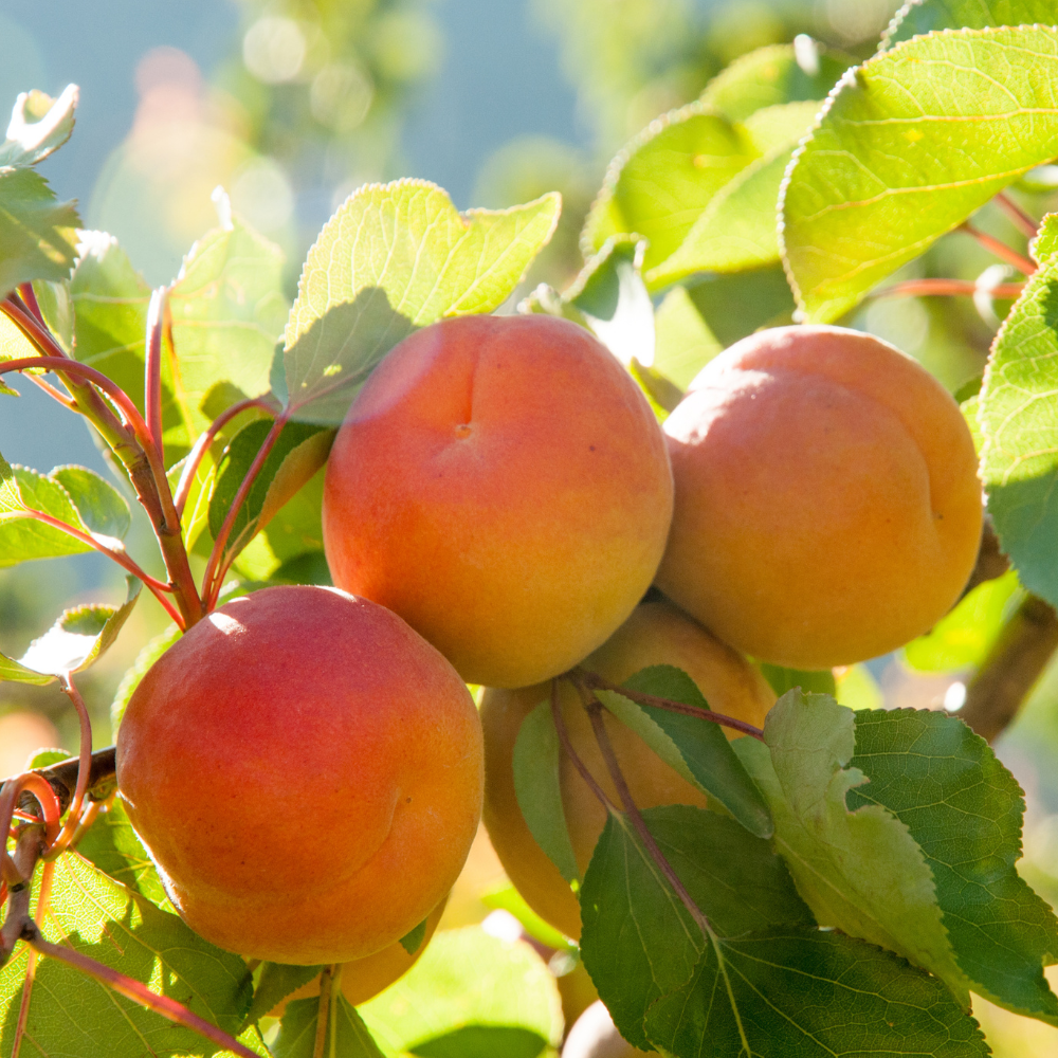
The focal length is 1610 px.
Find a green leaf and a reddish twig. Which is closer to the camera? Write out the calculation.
Green leaf: pixel (843, 840), depth: about 20.7 cm
Reddish twig: pixel (232, 515), depth: about 23.6 cm
Depths: 20.7 < 23.6
Closer: green leaf
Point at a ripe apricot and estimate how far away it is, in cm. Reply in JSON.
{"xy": [500, 493], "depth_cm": 22.6}
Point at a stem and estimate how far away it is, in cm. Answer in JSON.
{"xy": [639, 819], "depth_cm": 23.8}
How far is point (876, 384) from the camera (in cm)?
25.7
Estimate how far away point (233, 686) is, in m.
0.20
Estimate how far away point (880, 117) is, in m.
0.25
